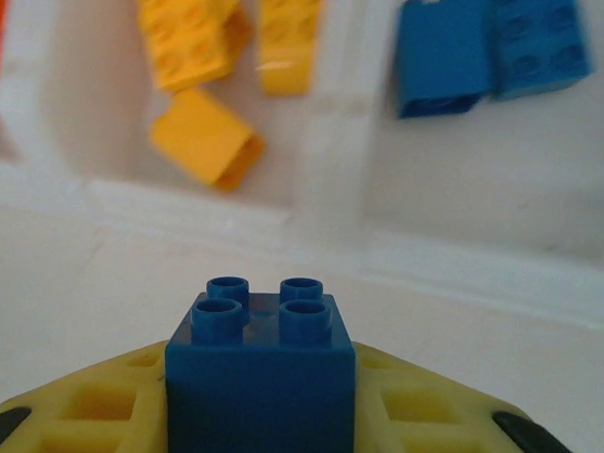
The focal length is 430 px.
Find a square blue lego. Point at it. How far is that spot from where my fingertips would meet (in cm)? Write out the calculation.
Where the fingertips would meet: at (261, 363), depth ≈ 9.4 cm
Square blue lego: at (444, 65), depth ≈ 16.5 cm
Ahead = object depth − fingertip depth = 16.5 − 9.4 = 7.1 cm
Right of the fingertips ≈ 7.2 cm
Down from the fingertips ≈ -9.0 cm
Straight-line distance = √(ahead² + right² + down²) = √(7.1² + 7.2² + (-9.0)²) = 13.5 cm
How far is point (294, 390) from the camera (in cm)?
7.0
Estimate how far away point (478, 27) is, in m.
0.163
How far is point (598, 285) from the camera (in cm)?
14.1
